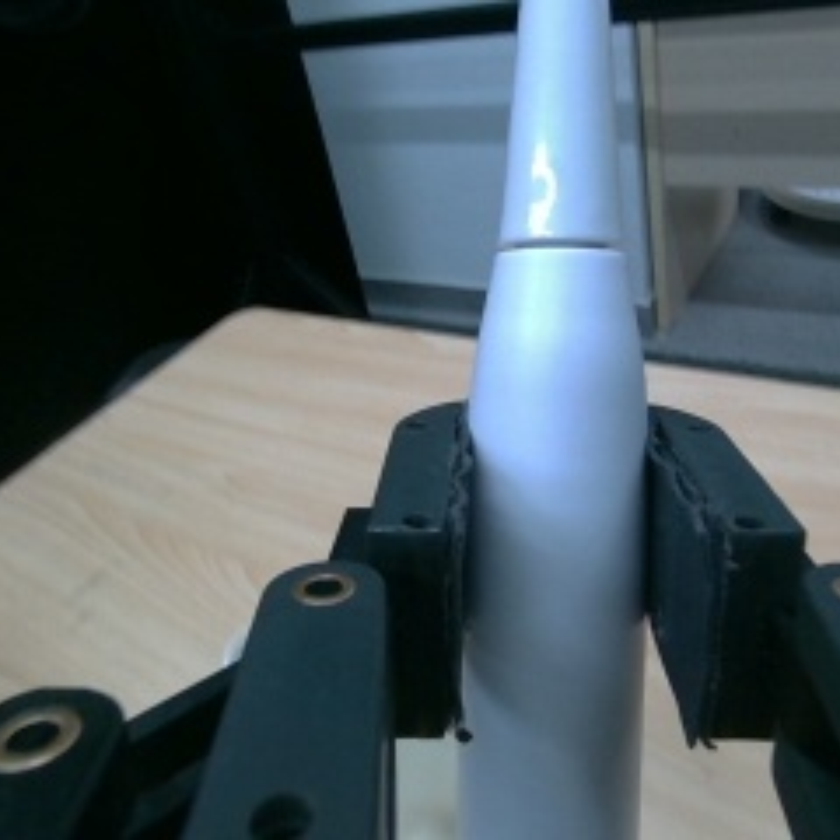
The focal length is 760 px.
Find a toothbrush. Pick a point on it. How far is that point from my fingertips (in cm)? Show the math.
Where the fingertips would meet: at (548, 463), depth ≈ 11.2 cm
Toothbrush: at (558, 407), depth ≈ 9.0 cm
Forward = object depth - fingertip depth = 9.0 - 11.2 = -2.2 cm
Right of the fingertips ≈ -0.1 cm
Down from the fingertips ≈ -0.8 cm
Total distance = √(forward² + right² + down²) = √((-2.2)² + (-0.1)² + (-0.8)²) = 2.3 cm
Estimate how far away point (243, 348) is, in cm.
61.3
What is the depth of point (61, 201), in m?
1.010
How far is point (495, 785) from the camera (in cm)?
9.6
